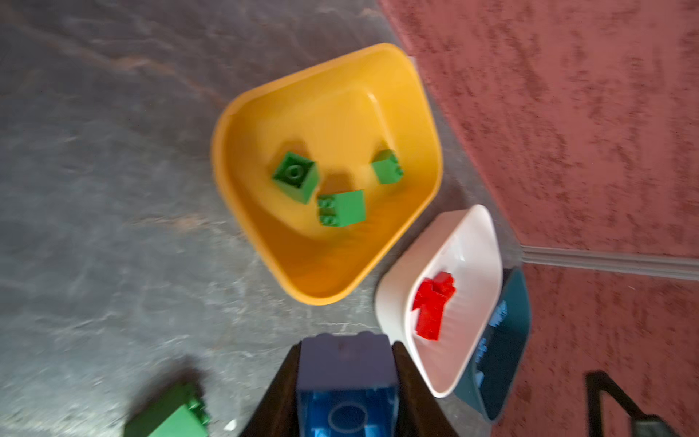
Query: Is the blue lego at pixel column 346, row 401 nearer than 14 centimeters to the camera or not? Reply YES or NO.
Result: YES
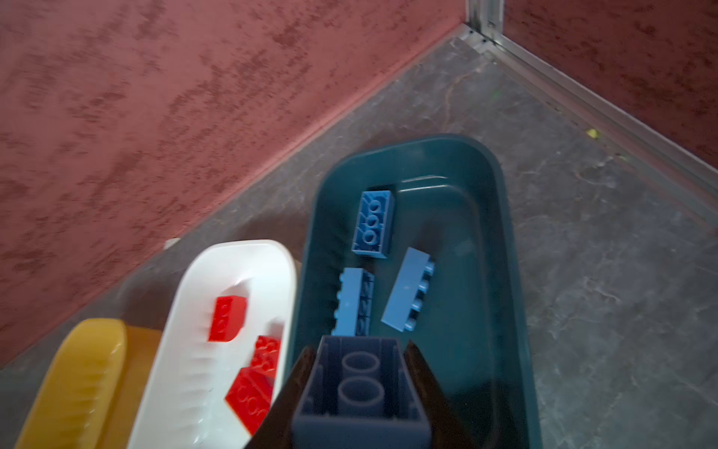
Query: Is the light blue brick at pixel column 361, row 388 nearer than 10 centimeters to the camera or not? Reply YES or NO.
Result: YES
